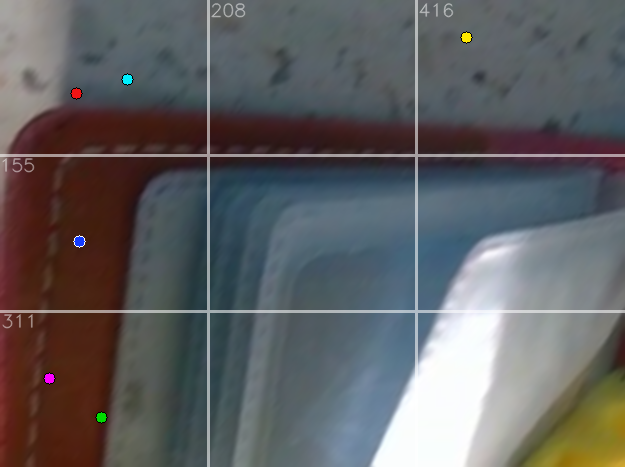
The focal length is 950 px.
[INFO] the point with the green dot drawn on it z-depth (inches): 4
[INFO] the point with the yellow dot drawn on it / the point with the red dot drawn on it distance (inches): 2
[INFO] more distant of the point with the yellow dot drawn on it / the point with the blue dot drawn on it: point with the yellow dot drawn on it
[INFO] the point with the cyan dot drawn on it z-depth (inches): 3
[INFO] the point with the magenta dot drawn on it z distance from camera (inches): 4
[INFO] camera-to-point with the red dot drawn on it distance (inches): 3
